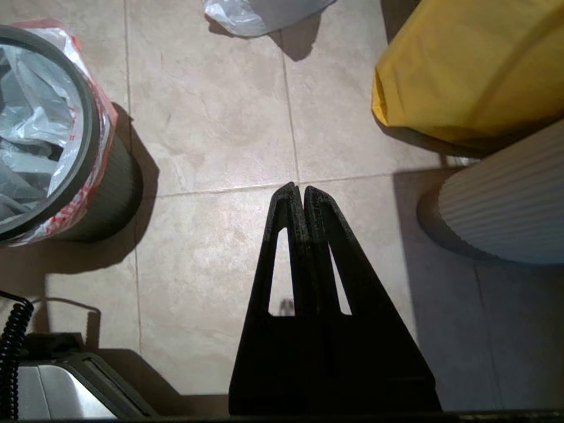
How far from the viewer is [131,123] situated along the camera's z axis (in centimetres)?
70.2

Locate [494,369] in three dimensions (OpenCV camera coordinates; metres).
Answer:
(0.374, 0.279, 0.668)

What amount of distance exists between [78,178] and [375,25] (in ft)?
2.06

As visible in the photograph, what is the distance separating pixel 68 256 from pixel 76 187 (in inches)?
11.34

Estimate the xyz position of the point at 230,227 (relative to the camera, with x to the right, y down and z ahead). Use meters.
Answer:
(-0.096, 0.028, 0.686)

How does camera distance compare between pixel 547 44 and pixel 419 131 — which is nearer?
pixel 547 44

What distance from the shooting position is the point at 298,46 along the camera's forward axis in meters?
0.74

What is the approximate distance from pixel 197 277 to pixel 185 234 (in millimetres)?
80

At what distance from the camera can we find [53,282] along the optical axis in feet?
2.13

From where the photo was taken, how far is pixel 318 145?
28.29 inches

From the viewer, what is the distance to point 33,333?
595 millimetres

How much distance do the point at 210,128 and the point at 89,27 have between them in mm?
315

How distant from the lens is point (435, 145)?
73.2cm

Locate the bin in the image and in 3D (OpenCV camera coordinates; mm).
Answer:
(117, 182), at (-248, -44, 563)

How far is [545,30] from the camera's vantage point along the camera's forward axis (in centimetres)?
44.6

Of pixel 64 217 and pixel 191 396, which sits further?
pixel 191 396

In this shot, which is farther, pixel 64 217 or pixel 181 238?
pixel 181 238

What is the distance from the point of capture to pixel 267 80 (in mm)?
729
